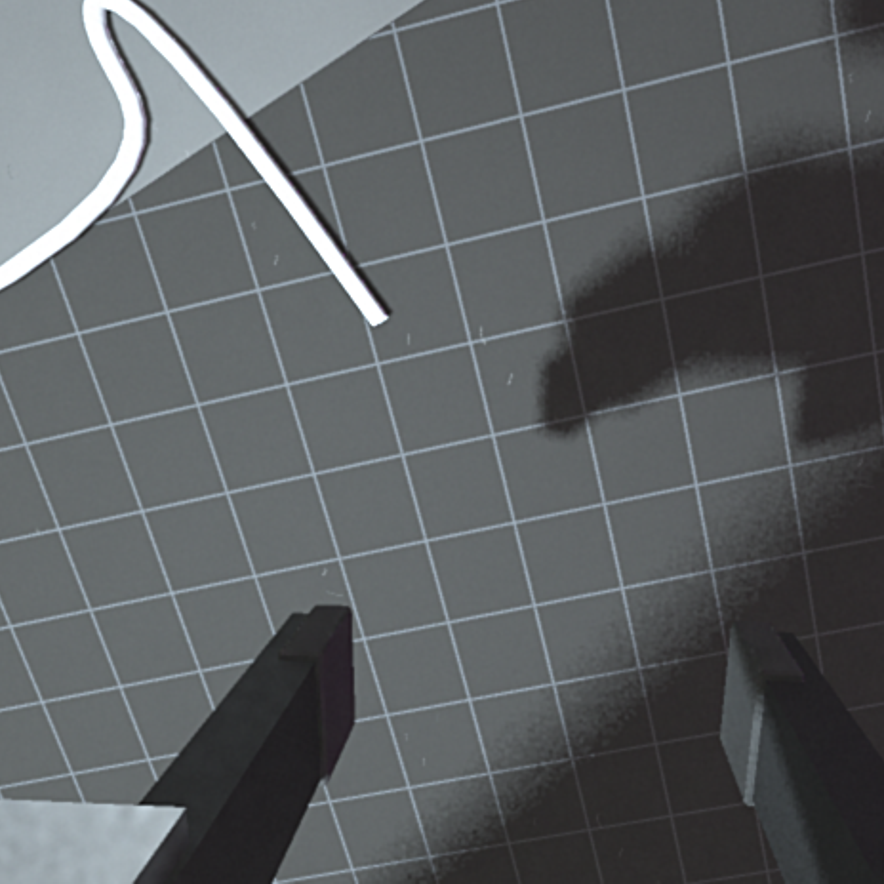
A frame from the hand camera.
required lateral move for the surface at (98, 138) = left
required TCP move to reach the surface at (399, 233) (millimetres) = left: 50, up: 87, forward: 122
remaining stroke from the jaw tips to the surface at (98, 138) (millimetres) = 121
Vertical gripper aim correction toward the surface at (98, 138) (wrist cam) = up
